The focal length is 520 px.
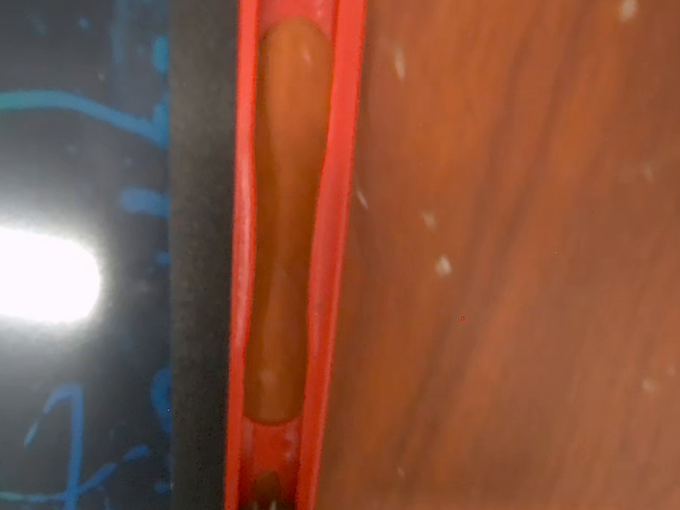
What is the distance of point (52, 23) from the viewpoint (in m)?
0.062

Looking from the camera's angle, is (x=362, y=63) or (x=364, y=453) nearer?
(x=362, y=63)

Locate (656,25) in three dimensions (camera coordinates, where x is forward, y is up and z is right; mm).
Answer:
(79, 30, 44)

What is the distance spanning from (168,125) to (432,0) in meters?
0.039

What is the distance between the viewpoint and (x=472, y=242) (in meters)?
0.085

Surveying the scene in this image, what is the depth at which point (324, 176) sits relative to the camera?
7.4cm

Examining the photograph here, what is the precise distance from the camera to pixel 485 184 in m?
0.082

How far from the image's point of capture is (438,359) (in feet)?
0.298

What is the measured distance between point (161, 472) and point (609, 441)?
3.22 inches

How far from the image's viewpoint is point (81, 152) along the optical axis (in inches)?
2.63

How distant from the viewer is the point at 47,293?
0.072m

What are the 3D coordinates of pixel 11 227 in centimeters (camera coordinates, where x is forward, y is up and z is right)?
(6.8, 0.4, -4.7)

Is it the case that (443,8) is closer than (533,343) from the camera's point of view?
Yes

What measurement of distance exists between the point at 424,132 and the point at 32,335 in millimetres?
65

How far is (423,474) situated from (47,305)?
0.071m

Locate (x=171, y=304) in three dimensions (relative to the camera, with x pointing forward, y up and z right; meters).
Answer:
(0.075, -0.007, -0.026)

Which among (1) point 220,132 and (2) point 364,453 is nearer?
(1) point 220,132

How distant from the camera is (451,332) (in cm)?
8.9

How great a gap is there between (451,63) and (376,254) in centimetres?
2.8

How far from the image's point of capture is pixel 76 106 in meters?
0.065

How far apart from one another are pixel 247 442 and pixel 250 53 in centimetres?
5.8
